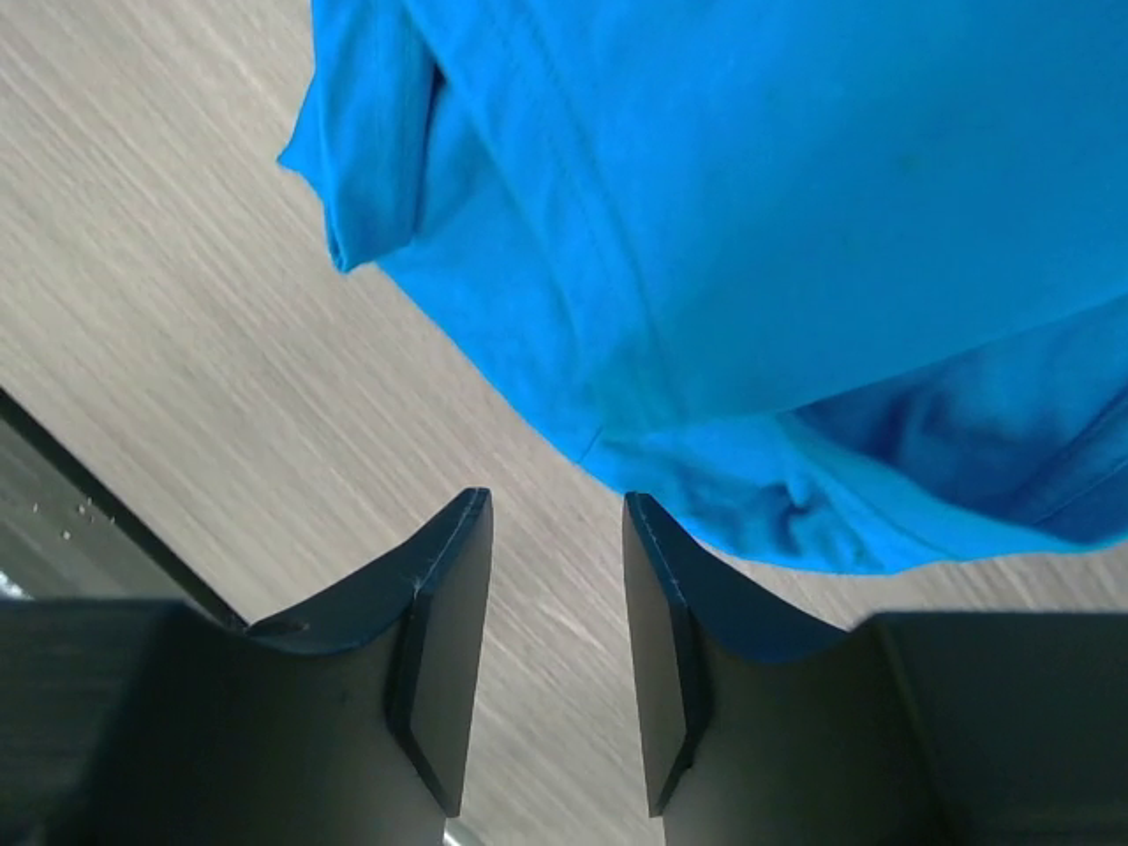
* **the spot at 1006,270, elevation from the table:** 18 mm
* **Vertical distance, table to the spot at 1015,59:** 18 mm
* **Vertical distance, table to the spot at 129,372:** 0 mm
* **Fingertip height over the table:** 56 mm
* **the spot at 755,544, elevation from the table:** 17 mm
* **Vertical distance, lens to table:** 169 mm
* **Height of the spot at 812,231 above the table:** 16 mm
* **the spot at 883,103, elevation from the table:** 17 mm
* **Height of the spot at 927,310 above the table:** 17 mm
